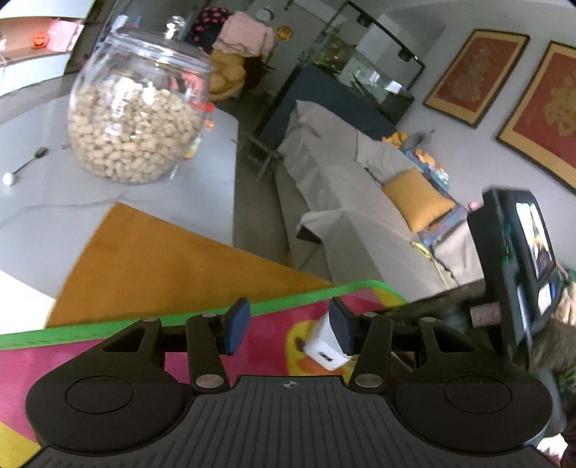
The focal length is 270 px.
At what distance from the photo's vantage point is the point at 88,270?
0.498ft

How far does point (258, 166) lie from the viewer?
6.175 ft

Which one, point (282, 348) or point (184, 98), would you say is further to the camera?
point (184, 98)

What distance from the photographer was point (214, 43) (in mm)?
1746

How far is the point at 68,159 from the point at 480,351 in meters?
0.577

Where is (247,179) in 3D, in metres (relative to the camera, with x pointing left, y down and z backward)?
(0.261, -0.364, -1.673)

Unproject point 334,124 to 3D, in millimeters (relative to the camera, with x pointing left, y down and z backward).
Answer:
(-341, -833, -1857)

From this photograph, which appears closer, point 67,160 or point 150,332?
point 150,332

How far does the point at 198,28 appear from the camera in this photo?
1637mm

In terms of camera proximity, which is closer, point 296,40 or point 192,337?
point 192,337

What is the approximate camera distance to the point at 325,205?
3.494 feet

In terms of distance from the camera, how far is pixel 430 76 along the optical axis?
194.1cm

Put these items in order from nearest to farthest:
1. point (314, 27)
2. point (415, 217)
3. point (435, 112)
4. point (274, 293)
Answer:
point (274, 293)
point (415, 217)
point (435, 112)
point (314, 27)

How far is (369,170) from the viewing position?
1.870m

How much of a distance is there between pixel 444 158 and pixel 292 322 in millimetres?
1872

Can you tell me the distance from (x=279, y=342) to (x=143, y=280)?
0.112 metres

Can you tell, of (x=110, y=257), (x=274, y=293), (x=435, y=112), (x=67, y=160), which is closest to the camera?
(x=110, y=257)

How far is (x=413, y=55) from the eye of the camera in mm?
1911

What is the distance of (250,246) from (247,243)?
0.059ft

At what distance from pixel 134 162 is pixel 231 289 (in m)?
0.298

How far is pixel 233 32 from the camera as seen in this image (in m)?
1.691

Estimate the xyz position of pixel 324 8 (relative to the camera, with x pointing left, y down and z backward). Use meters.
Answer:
(-0.634, -4.046, -3.438)

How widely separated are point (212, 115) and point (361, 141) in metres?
1.274
